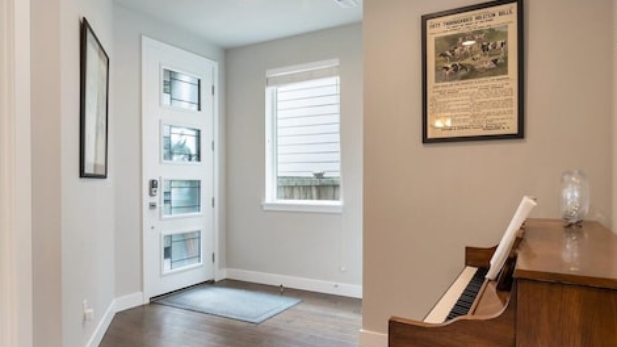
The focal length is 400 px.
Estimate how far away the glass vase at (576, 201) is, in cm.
184.8
